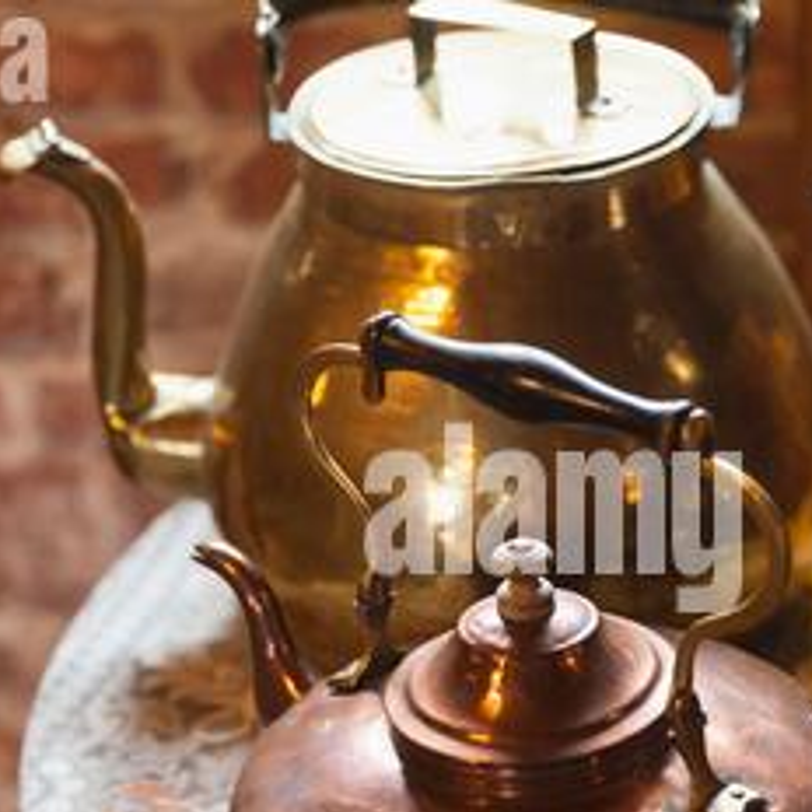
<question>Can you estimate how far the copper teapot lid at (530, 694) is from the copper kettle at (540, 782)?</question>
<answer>0.03 meters.</answer>
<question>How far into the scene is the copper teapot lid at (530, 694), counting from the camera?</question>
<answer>1.29 meters.</answer>
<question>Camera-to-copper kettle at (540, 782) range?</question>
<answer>1.27 meters.</answer>
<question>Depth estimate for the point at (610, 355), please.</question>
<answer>1.45 meters.</answer>
